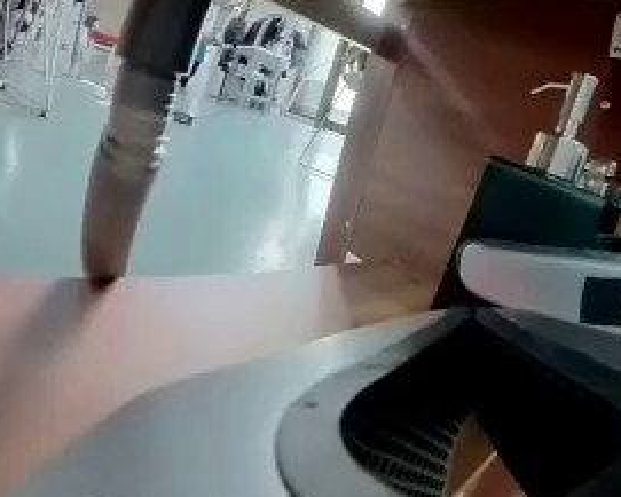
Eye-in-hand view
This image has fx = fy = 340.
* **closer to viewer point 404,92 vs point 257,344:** point 257,344
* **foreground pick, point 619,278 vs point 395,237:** point 619,278
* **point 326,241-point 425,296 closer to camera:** point 425,296
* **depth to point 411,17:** 14.1 in
